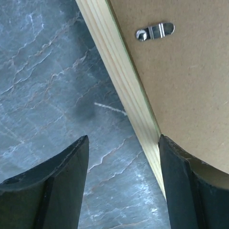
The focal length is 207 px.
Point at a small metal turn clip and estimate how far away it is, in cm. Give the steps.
Pixel: (155, 32)
Edges: (135, 36), (174, 26)
Span in the image = sqrt((174 - 135)**2 + (36 - 26)**2) = 40 px
Real span ~ 2.4 cm
Distance from the camera = focal length * real span / span in the image = 207 * 2.4 / 40 = 12.4 cm
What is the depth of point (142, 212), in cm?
22.3
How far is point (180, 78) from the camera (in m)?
0.14
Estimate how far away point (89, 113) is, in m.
0.17
